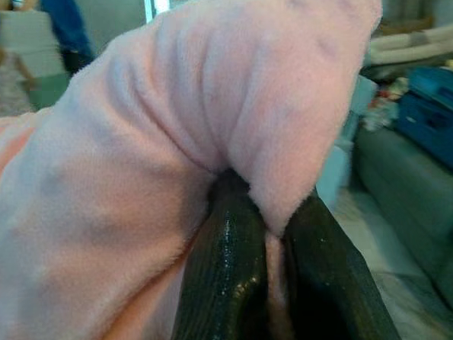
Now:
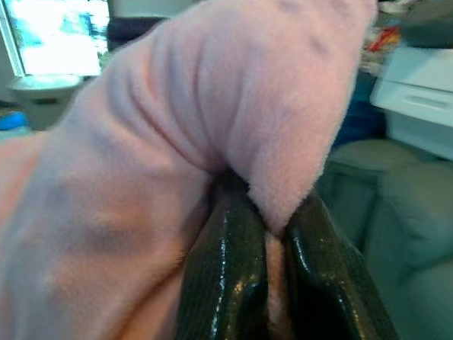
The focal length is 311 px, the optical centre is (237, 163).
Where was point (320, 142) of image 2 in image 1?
moved
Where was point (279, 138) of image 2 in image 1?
moved
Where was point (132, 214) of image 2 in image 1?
moved
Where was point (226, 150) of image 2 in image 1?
moved
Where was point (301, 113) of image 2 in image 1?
moved
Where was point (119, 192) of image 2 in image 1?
moved
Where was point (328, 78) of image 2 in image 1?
moved
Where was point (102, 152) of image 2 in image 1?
moved
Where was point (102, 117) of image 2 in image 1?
moved
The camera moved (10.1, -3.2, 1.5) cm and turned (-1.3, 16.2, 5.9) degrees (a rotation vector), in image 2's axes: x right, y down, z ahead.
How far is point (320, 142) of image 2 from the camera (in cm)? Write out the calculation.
Match in image 1: it moved, so can't triangulate
Depth ≈ 7.2 cm
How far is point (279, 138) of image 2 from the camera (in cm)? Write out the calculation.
Match in image 1: it moved, so can't triangulate
Depth ≈ 7.2 cm
